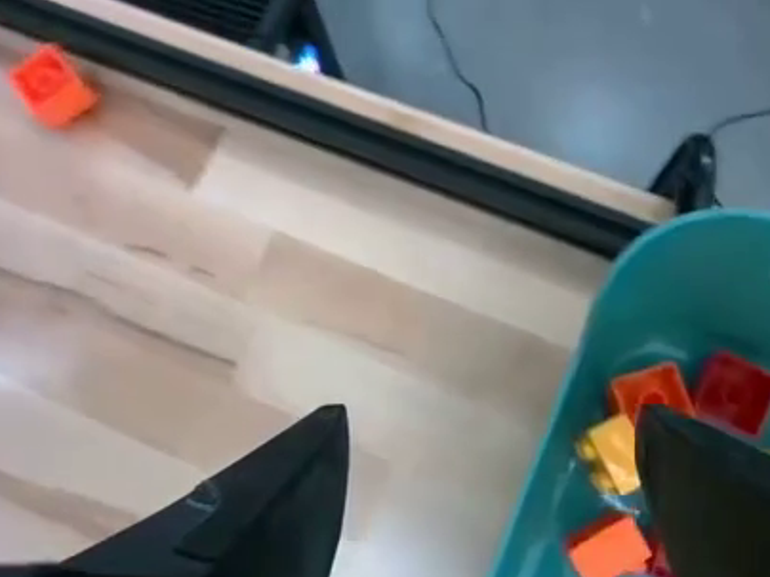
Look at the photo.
Q: Horizontal direction for moving the small yellow block at x=607, y=448 to the small orange-red cube block at x=60, y=98? (left/right)
[1] left [2] right
A: [1] left
Q: Toward the small yellow block at x=607, y=448, does the small orange-red cube block at x=60, y=98 need to move up or down in the image?
[1] up [2] down
A: [2] down
Q: Does 11 cm of forward motion undershoot the small orange-red cube block at x=60, y=98, in terms of where the gripper's fingertips end up?
[1] No [2] Yes
A: [2] Yes
